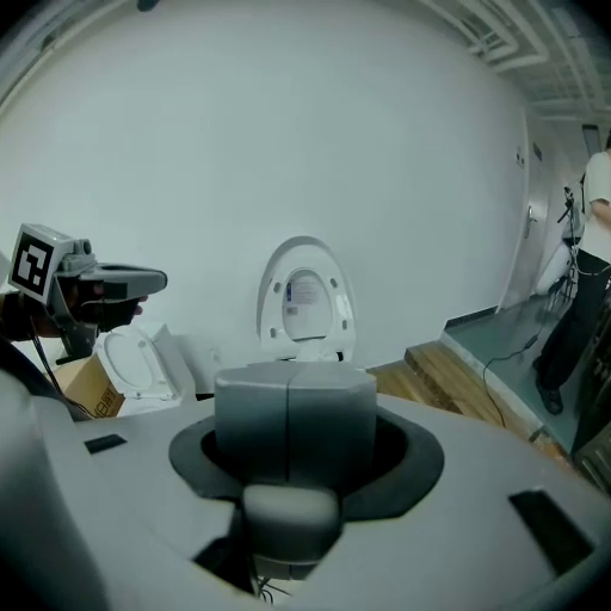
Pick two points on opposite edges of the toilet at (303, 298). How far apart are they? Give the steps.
Real span ≈ 37.5 cm
Edges: (259, 298), (351, 298)
Span in the image = 351 − 259 = 92 px
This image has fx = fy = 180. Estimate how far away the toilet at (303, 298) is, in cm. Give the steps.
Depth = focal length × real span ÷ span in the image = 180 × 37.5 ÷ 92 = 73.4 cm
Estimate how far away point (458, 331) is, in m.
1.242
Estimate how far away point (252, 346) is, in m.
0.964
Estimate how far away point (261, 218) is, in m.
0.703
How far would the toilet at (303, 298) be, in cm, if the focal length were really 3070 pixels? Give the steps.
Depth = focal length × real span ÷ span in the image = 3070 × 37.5 ÷ 92 = 1251.4 cm
